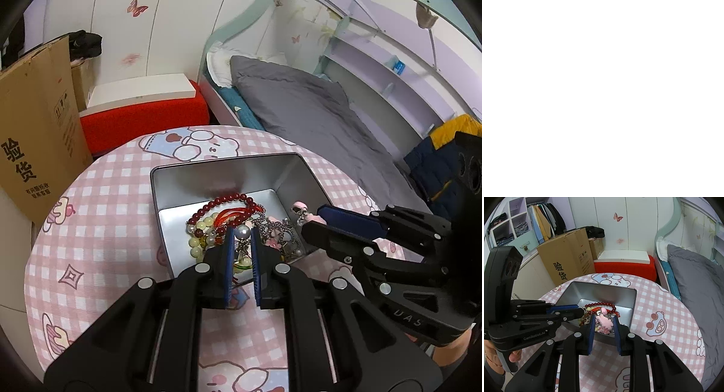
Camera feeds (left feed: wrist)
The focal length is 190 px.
The straight-line distance between the round checked table @ x=99, y=226 and the bed @ x=301, y=99 is 109.2 cm.
The camera sees the metal tin @ x=187, y=181 at a depth of 14.9 cm.
Relative to the camera, the round checked table @ x=99, y=226 sits at a depth of 13.9 cm.
Looking at the bed @ x=301, y=99 and the point at x=138, y=164, the one further back is the bed @ x=301, y=99.
